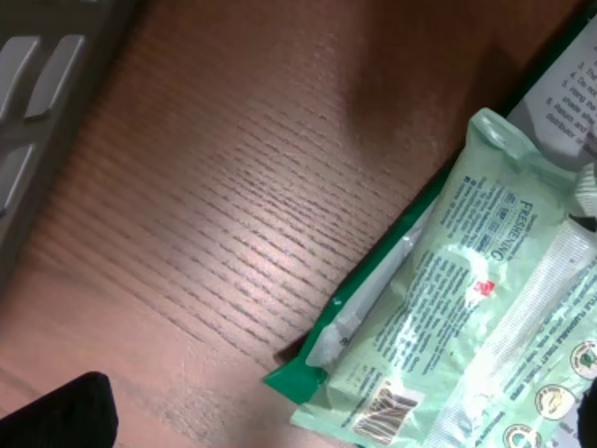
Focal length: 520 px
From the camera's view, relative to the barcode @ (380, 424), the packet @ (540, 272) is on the right.
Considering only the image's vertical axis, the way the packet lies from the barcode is up.
